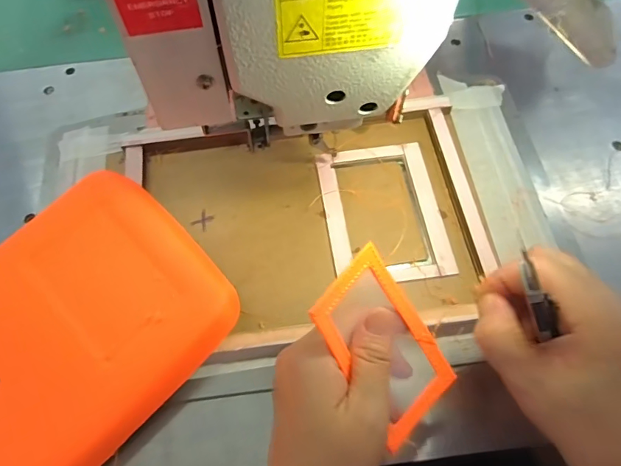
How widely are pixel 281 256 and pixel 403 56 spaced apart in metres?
0.177

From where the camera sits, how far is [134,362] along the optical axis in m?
0.285

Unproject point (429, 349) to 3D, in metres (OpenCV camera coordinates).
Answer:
(0.072, 0.071, 0.267)

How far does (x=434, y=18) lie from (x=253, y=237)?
0.208m

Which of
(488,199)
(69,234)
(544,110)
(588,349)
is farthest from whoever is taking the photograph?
(544,110)

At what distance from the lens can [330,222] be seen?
356 millimetres

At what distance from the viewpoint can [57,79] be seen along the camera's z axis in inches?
16.73

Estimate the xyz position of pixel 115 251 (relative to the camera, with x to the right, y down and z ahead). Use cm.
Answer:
(-14.8, 1.4, 31.7)

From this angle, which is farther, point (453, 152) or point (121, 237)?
point (453, 152)

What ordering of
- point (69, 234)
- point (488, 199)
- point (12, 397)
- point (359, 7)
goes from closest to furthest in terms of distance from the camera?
point (359, 7) → point (12, 397) → point (69, 234) → point (488, 199)

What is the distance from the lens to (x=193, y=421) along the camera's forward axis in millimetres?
298

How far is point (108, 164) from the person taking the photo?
0.380 m

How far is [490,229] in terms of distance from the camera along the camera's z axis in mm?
358

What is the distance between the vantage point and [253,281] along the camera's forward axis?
0.334 metres

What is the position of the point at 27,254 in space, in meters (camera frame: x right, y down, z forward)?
(-0.216, 0.017, 0.316)

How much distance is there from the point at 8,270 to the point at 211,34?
0.243 metres

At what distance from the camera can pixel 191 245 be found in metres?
0.326

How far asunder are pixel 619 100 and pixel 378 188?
244 millimetres

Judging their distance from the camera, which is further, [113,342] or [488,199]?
[488,199]

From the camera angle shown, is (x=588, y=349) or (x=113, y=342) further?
(x=113, y=342)

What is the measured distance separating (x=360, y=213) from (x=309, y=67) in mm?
163

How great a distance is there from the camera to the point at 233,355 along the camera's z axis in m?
0.301

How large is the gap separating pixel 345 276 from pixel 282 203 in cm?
14.3
